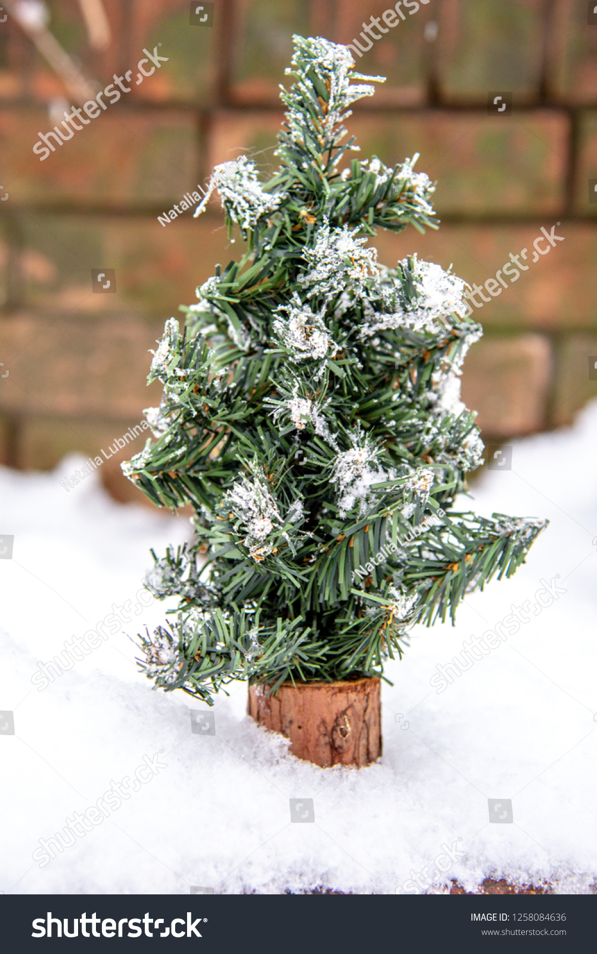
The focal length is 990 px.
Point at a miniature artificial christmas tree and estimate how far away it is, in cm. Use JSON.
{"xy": [317, 431], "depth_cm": 29.7}
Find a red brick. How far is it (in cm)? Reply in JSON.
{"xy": [476, 157], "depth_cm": 54.7}
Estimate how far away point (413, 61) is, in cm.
54.1
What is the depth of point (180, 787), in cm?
30.1
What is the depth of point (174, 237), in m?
0.56
